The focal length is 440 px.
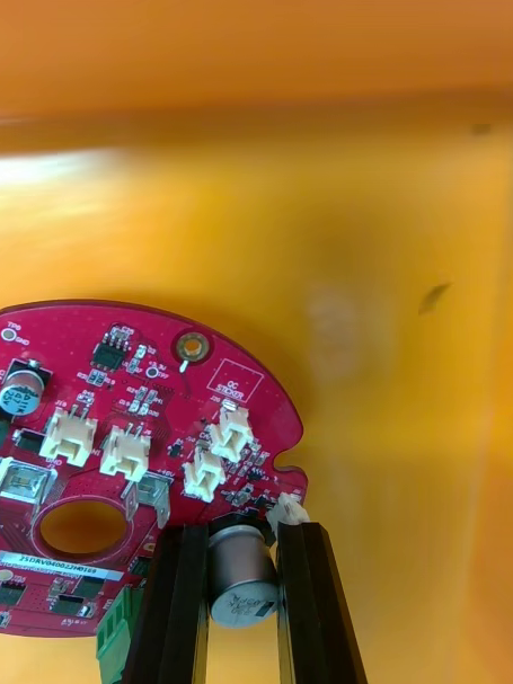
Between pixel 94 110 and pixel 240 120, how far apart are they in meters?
0.028

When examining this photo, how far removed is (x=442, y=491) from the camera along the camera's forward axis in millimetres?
130

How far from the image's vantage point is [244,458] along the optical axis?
9.8 cm

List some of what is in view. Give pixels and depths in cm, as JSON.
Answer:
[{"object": "round red circuit board", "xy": [132, 453], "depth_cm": 8.7}]

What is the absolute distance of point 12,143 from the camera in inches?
3.19

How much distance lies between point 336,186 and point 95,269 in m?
0.054

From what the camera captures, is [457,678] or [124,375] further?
[457,678]

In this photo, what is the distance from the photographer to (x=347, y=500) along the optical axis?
0.126 metres

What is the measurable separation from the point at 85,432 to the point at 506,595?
130mm

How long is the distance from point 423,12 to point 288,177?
0.133 feet

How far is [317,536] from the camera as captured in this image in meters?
0.097

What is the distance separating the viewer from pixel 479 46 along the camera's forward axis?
88 mm

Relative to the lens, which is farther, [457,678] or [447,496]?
[457,678]

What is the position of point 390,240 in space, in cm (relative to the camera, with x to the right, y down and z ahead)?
(3.0, -2.3, 10.0)

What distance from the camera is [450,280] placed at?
0.106 m

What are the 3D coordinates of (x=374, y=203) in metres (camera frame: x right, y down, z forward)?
(0.026, -0.030, 0.096)

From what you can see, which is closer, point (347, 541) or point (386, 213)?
point (386, 213)

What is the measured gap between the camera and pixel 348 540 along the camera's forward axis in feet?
0.431
